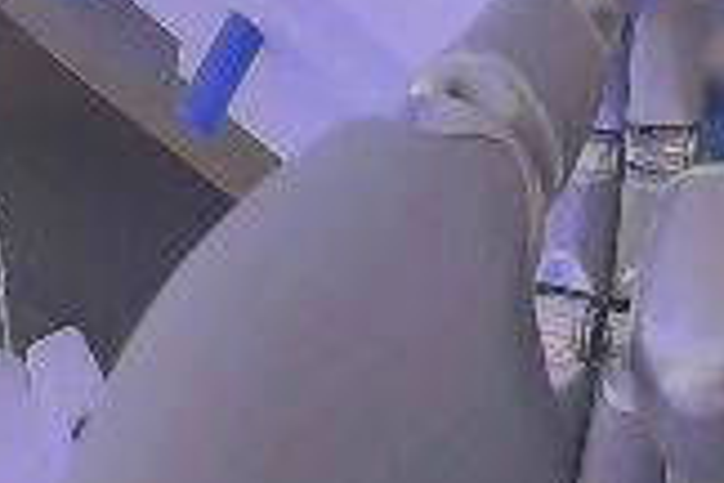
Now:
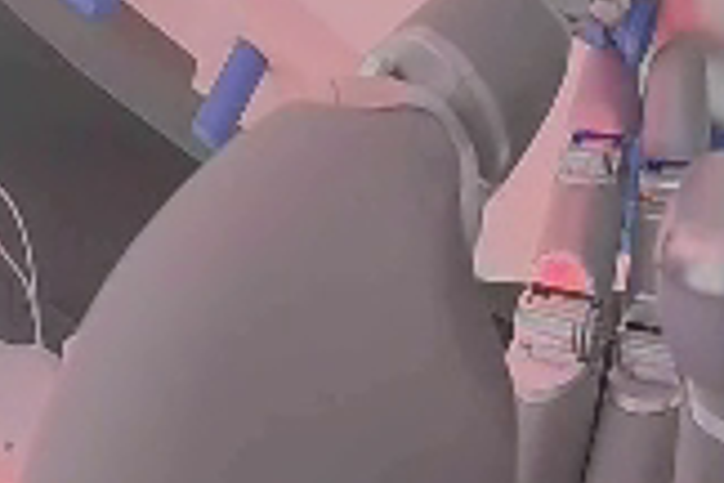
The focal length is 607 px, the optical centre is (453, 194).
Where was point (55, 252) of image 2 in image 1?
[25, 249]
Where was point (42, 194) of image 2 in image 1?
[15, 187]
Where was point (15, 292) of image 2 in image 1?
out of view
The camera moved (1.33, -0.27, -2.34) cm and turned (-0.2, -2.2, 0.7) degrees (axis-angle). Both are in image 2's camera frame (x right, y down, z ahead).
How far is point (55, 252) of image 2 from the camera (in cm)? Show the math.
Match in image 1: (25, 249)
Lens distortion: too large to triangulate
Depth by eye ≈ 91.7 cm
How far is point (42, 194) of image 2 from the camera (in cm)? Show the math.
Match in image 1: (15, 187)
Lens distortion: too large to triangulate
Depth by eye ≈ 91.8 cm
